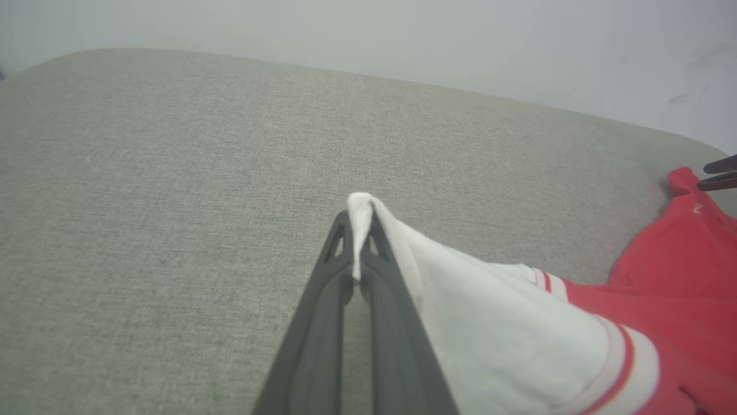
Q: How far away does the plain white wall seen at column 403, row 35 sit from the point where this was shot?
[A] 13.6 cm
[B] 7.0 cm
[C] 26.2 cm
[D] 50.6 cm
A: D
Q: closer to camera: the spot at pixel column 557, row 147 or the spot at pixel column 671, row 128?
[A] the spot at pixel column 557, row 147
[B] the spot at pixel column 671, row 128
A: A
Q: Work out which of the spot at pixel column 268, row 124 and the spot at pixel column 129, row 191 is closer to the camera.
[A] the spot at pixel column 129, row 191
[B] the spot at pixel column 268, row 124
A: A
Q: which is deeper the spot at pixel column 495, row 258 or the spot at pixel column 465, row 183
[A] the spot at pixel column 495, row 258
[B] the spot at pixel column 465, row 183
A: B
